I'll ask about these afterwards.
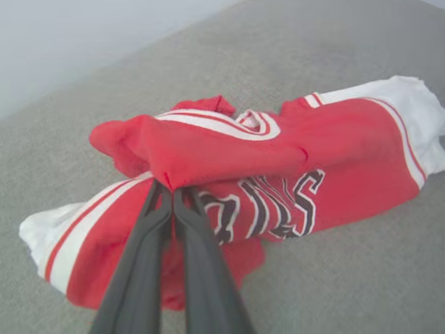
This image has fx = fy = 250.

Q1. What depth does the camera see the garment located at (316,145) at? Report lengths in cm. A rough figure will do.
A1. 19

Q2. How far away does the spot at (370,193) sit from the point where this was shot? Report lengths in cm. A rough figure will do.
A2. 23

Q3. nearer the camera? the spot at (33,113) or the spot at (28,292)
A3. spot at (28,292)

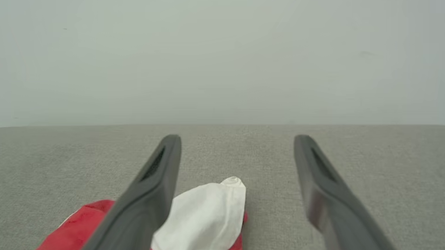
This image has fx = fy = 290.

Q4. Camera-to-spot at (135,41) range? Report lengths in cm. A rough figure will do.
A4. 64

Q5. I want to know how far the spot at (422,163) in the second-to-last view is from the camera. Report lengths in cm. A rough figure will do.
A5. 24

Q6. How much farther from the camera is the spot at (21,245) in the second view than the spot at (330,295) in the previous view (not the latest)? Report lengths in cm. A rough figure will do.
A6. 10

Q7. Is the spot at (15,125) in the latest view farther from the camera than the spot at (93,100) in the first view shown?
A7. yes

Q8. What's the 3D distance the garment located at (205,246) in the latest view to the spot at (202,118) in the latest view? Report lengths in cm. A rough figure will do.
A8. 50

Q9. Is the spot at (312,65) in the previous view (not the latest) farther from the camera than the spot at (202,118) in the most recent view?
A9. no

